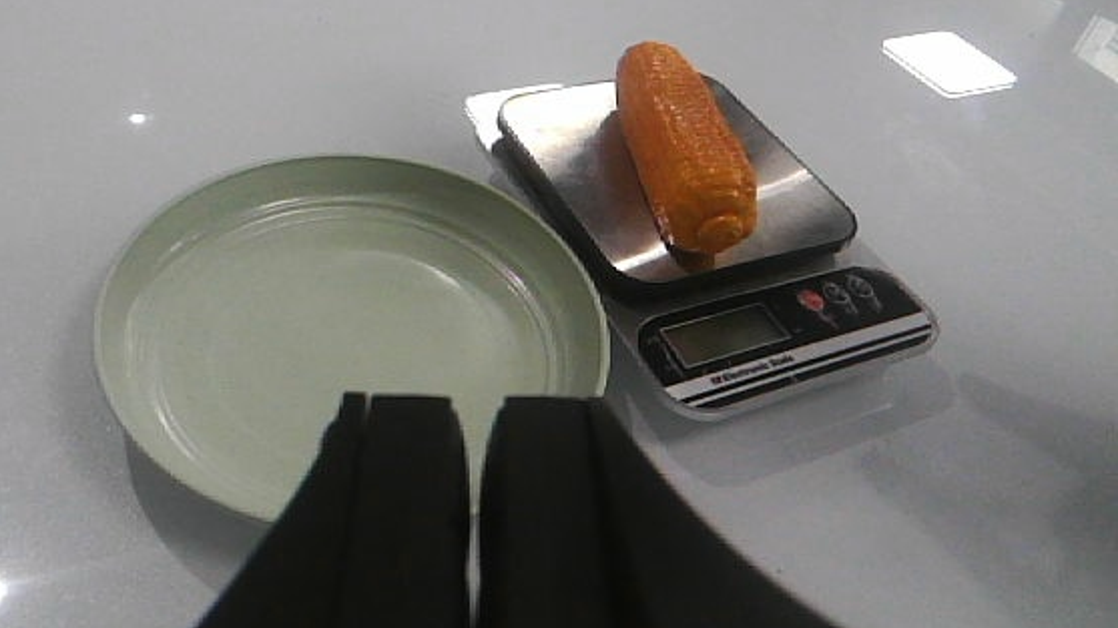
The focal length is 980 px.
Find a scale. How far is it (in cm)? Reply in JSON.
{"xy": [741, 330], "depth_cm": 41.8}
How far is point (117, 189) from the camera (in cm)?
46.6
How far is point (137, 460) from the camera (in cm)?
35.9
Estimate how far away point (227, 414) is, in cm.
36.8
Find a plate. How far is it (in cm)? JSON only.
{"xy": [300, 281], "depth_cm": 42.5}
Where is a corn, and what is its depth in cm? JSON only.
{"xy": [697, 175], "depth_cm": 40.6}
